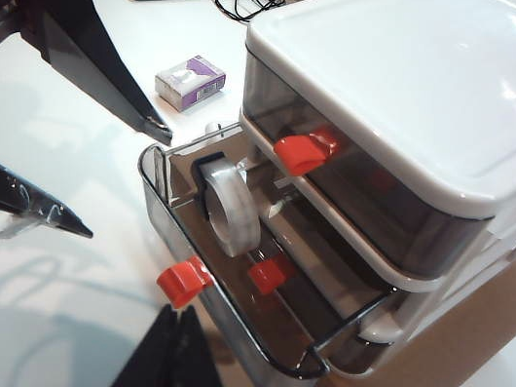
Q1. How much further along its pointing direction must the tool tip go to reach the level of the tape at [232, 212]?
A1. about 10.5 cm

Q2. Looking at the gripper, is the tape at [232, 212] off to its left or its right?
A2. right

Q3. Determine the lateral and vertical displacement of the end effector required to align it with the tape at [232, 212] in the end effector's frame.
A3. right: 1.2 cm / down: 5.5 cm

